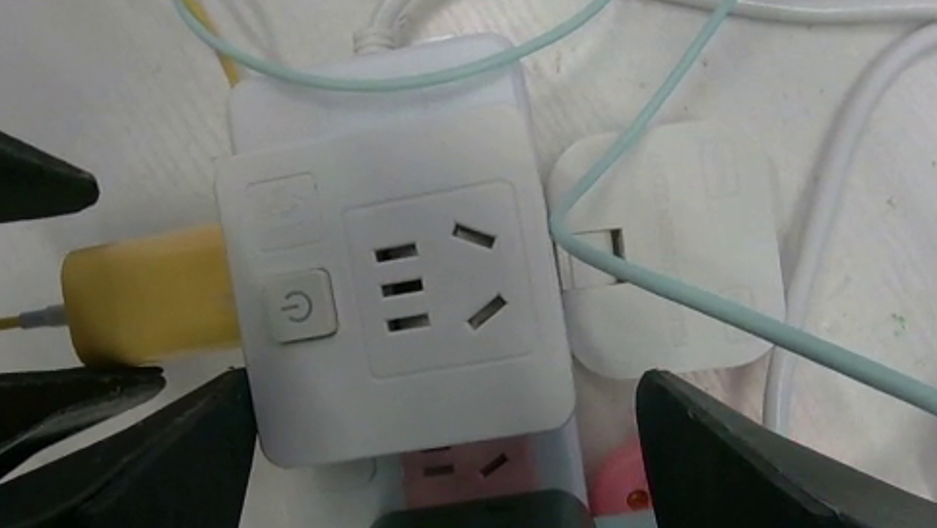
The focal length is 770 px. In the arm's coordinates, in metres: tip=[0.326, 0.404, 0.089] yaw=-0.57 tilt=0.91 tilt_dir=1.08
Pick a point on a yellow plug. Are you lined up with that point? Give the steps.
Yellow plug: pixel (148, 299)
Where the gripper would land if it went straight down: (446, 389)
Offset right in the image ≈ -0.063 m
Offset up in the image ≈ 0.018 m
Image right, in the arm's axes = (cos(yaw), sin(yaw)) = (cos(-0.57), sin(-0.57)) = (0.842, -0.540)
Image up, in the arm's axes = (-sin(yaw), cos(yaw)) = (0.540, 0.842)
Move = offset right * image right + offset up * image up = -0.063 * (0.842, -0.540) + 0.018 * (0.540, 0.842) = (-0.043, 0.049) m
Goal = tip + move = (0.326, 0.404) + (-0.043, 0.049) = (0.283, 0.453) m
Distance to move = sqrt((-0.043)^2 + 0.049^2) = 0.065 m
Lined up (within 0.02 m)? 0.065 >= 0.02, so no
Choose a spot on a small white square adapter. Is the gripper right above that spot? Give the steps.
Small white square adapter: pixel (392, 257)
Where the gripper would land if it went straight down: (446, 389)
Offset right in the image ≈ -0.009 m
Offset up in the image ≈ 0.025 m
Image right, in the arm's axes = (cos(yaw), sin(yaw)) = (cos(-0.57), sin(-0.57)) = (0.842, -0.540)
Image up, in the arm's axes = (-sin(yaw), cos(yaw)) = (0.540, 0.842)
Move = offset right * image right + offset up * image up = -0.009 * (0.842, -0.540) + 0.025 * (0.540, 0.842) = (0.006, 0.026) m
Goal = tip + move = (0.326, 0.404) + (0.006, 0.026) = (0.332, 0.430) m
Distance to move = sqrt(0.006^2 + 0.026^2) = 0.027 m
Lined up (within 0.02 m)? 0.027 >= 0.02, so no
